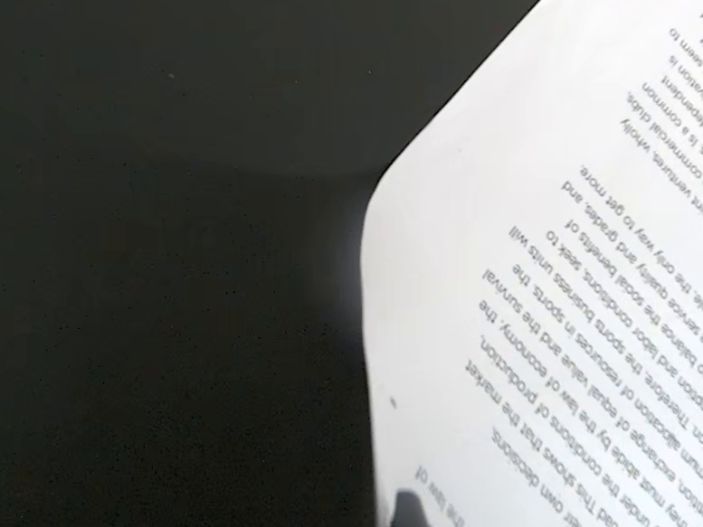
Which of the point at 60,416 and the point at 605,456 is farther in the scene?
the point at 605,456

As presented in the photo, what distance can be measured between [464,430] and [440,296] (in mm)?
27

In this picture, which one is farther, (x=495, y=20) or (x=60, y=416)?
(x=495, y=20)

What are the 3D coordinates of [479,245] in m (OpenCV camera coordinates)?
(0.030, -0.005, 0.140)

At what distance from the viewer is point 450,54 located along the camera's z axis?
0.462ft

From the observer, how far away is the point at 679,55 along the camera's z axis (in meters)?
0.160

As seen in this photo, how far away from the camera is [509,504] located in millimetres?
136

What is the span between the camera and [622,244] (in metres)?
0.148

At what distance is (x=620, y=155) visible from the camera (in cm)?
15.1

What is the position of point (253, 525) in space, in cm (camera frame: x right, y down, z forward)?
(-1.8, 4.7, 12.8)

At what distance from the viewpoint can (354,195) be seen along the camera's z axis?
13.3 centimetres

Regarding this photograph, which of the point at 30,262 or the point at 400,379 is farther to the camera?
the point at 400,379

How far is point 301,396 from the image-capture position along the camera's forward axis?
0.131 m

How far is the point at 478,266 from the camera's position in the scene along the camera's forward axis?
0.139 metres

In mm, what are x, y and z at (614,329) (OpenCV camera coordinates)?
(63, 14, 145)

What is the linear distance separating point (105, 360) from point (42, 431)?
0.014m

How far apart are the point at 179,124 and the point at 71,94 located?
0.019 m

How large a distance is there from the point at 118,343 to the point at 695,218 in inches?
5.54

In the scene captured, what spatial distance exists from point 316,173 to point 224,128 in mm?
21

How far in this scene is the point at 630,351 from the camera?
0.145m

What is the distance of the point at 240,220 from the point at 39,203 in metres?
0.036
